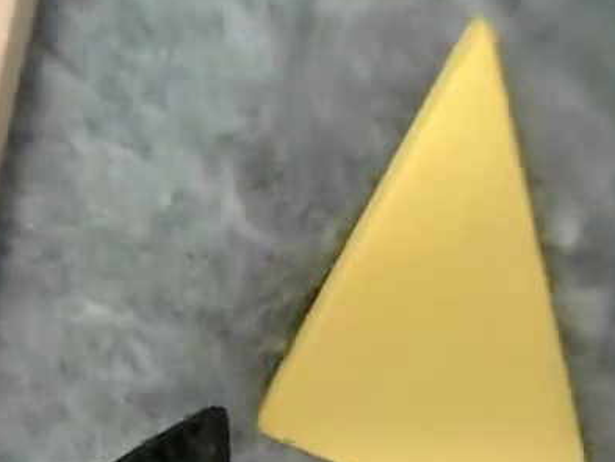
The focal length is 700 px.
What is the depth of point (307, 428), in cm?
12.1
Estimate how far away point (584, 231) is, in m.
0.114
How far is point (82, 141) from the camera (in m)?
0.109
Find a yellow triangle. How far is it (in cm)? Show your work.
Pixel: (446, 320)
Edge pixels: (287, 348), (549, 292)
Apparent size = √((549 − 287)² + (348 − 292)²) = 268 px
Real size ≈ 4.3 cm
Depth = focal length × real size ÷ apparent size = 700 × 4.3 ÷ 268 = 11.2 cm
